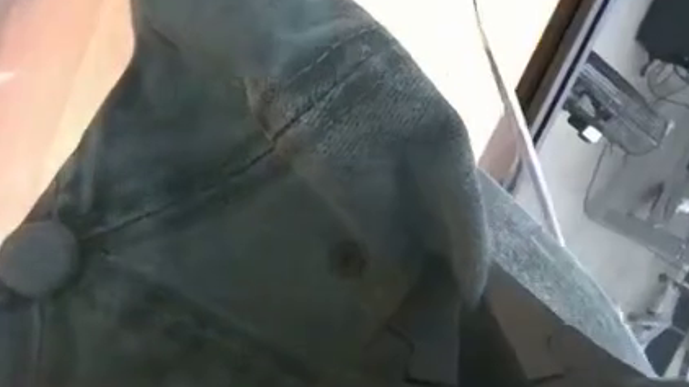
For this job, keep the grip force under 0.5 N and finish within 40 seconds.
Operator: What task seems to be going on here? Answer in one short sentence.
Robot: The gripper seems to be handling a cap.
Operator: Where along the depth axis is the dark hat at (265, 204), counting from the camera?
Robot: It's 117 mm away.
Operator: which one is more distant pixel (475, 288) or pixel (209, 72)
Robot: Farther: pixel (209, 72)
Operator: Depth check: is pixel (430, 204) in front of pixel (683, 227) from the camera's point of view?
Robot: Yep.
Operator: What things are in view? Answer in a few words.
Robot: Dark cap with a button, pale surface, equipment behind
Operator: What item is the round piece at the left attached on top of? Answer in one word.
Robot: Hat
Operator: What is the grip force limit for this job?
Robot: Under 0.5 N
